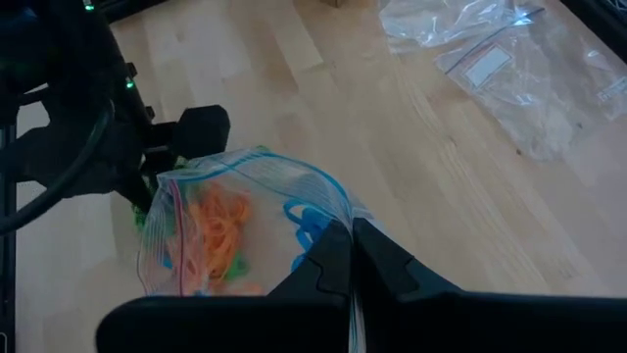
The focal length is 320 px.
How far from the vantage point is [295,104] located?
0.384 metres

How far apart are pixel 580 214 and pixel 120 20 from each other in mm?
642

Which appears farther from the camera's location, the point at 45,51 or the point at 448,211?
the point at 448,211

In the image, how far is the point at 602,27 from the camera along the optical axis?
35.9cm

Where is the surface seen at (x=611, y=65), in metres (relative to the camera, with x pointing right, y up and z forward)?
(0.325, 0.123, 0.347)

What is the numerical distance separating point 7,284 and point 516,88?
1.971 feet

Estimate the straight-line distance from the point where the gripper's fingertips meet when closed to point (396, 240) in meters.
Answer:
0.216

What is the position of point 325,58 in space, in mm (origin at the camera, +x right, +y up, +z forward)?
(12, 151, 403)

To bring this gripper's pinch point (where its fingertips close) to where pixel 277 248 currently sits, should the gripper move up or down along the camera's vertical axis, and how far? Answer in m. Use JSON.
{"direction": "down", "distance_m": 0.053}

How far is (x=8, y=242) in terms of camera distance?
366 mm

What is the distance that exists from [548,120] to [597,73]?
8.4 centimetres

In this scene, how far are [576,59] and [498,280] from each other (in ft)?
0.883

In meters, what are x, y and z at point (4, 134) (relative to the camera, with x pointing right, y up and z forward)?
(-0.422, 0.058, 0.427)

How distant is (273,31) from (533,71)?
321mm

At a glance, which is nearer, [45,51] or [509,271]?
[45,51]

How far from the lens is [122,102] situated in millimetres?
250

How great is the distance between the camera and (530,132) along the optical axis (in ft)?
1.083

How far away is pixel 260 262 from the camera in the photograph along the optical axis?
0.317 meters

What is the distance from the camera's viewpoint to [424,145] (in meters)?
0.342

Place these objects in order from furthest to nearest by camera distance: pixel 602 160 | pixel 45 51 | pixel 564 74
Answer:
pixel 564 74 > pixel 602 160 > pixel 45 51

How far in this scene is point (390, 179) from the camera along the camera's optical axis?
333mm

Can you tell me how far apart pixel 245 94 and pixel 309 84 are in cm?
8.1

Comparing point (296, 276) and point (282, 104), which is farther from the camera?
point (282, 104)

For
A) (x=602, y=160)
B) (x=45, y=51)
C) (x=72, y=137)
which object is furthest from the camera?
(x=602, y=160)

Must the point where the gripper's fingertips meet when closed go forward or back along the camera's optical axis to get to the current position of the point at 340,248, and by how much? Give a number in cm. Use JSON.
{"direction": "back", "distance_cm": 3.0}

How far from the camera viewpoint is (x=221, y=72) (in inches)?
16.49

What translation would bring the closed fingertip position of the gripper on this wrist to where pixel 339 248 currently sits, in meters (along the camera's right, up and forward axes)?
(-0.005, 0.001, -0.030)
